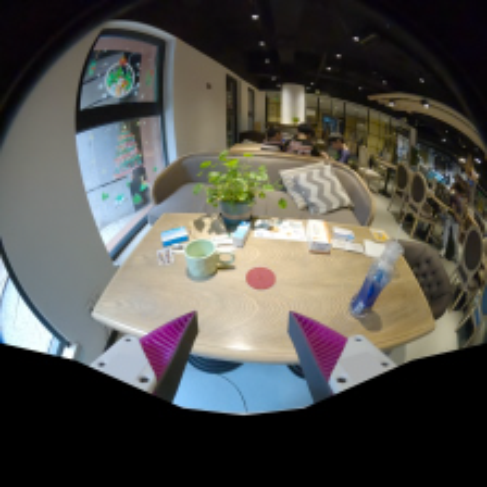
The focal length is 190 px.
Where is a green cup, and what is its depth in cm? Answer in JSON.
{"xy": [203, 259], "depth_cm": 52.6}
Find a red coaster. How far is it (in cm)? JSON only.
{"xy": [257, 277], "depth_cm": 57.7}
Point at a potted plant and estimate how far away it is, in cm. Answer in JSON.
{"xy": [233, 185], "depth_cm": 68.1}
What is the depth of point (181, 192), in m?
1.574
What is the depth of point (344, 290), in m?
0.522
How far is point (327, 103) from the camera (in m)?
4.417
